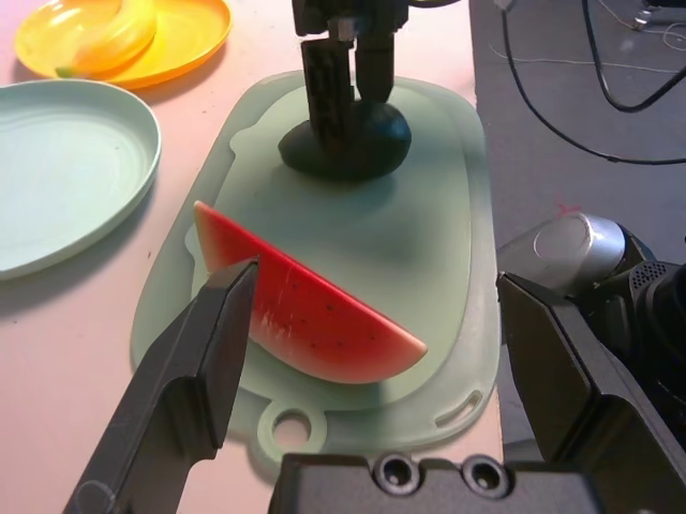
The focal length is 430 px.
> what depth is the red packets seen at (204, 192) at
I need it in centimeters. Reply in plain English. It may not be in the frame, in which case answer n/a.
n/a
> What depth does the camera see the spot at (490, 24) at (centimeters)? Reply in plain English.
Looking through the camera, the spot at (490, 24) is about 213.2 cm away.
> Any curved yellow banana in view? Reply YES or NO.
YES
